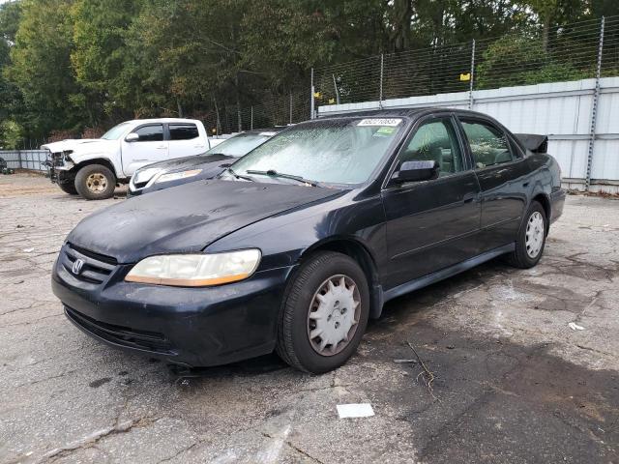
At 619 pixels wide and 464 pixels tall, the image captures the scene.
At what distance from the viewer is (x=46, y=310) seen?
13.8 feet

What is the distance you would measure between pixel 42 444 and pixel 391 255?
86.9 inches

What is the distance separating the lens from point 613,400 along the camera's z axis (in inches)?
104

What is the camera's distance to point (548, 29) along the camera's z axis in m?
12.6

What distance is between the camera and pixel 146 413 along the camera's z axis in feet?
8.52

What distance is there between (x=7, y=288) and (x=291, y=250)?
360 centimetres

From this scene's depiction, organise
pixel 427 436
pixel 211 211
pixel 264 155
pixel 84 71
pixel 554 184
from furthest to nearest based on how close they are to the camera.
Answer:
pixel 84 71 > pixel 554 184 > pixel 264 155 > pixel 211 211 > pixel 427 436

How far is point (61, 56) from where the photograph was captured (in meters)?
32.1

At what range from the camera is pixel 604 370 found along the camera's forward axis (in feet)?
9.70

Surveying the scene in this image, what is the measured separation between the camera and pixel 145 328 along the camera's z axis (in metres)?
2.51

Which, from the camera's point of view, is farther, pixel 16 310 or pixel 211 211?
pixel 16 310

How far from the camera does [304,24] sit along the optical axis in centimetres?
1875

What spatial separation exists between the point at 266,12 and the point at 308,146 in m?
18.0

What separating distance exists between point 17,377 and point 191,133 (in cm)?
984

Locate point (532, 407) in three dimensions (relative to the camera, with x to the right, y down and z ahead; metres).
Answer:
(1.15, 0.91, 2.58)

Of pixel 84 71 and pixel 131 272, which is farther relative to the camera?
pixel 84 71

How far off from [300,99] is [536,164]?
13116 mm

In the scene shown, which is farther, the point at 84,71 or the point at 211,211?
the point at 84,71

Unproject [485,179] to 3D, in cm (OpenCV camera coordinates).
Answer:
(147, -44, 418)

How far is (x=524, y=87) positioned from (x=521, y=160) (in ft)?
24.5

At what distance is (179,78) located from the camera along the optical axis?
22.2 metres

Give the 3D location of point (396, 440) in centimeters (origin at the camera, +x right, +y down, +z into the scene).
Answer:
(40, 97, 233)

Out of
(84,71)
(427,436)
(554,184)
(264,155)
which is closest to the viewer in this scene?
(427,436)
